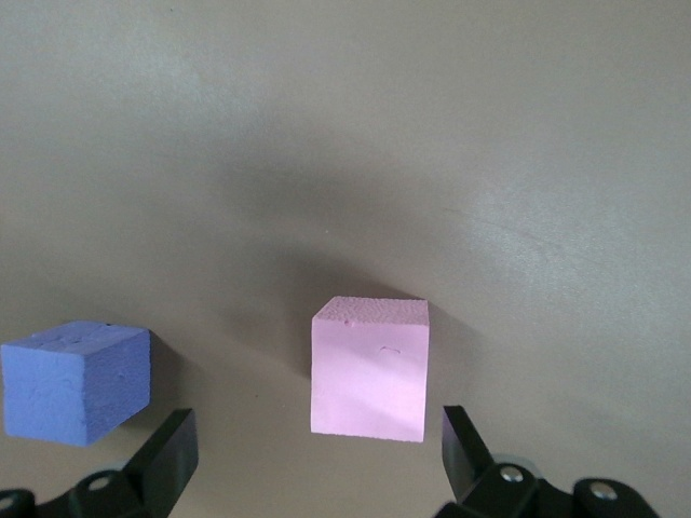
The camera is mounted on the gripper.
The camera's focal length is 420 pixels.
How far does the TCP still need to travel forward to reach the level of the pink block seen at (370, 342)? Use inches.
around 2.0 in
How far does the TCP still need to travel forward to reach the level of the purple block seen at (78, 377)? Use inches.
around 3.1 in
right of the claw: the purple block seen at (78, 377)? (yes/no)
no
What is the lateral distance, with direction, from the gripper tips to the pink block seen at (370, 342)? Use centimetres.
2.3 cm to the right
